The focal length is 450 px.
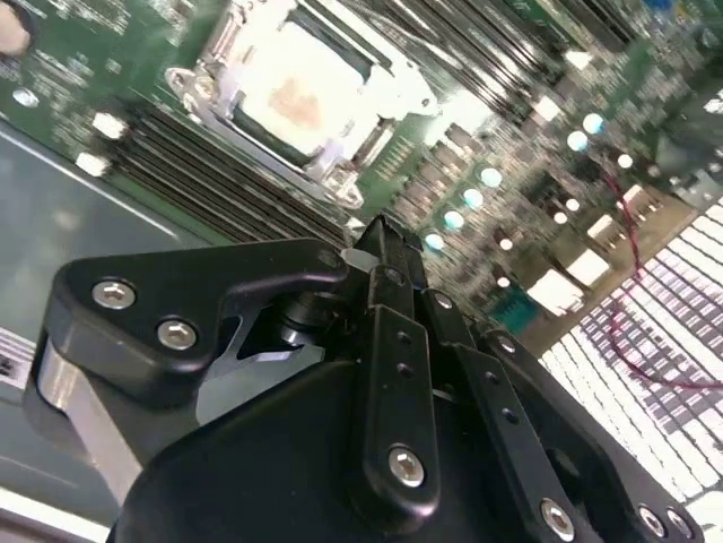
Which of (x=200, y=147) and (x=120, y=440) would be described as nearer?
(x=120, y=440)

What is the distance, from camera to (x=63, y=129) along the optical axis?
207mm

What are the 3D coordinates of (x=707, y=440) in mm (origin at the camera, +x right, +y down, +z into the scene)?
(111, 55, 141)

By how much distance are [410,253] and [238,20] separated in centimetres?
12.0

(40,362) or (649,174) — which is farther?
(649,174)

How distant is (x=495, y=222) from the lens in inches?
9.07

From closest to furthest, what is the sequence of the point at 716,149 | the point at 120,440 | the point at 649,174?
the point at 120,440
the point at 716,149
the point at 649,174

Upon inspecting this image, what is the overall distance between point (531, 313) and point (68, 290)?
0.223 m

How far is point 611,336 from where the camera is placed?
192 mm

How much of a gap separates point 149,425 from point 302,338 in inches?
1.93

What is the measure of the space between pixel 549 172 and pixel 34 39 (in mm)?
238

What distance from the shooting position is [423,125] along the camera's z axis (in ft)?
0.679

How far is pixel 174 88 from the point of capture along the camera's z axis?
0.649 ft

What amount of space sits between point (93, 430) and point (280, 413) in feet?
0.096

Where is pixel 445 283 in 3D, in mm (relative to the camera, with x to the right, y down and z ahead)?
(47, 8, 247)

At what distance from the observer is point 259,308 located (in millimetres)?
99

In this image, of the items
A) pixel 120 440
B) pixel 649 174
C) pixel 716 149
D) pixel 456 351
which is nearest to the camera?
pixel 120 440

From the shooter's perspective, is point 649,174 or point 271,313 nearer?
point 271,313

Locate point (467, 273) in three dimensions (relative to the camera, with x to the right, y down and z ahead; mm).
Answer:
(58, 3, 244)

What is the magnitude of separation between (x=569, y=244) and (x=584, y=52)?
87 millimetres

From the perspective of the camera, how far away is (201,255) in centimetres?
9.2

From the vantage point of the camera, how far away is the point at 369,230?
16.6 cm

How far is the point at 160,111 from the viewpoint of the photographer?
0.661 ft
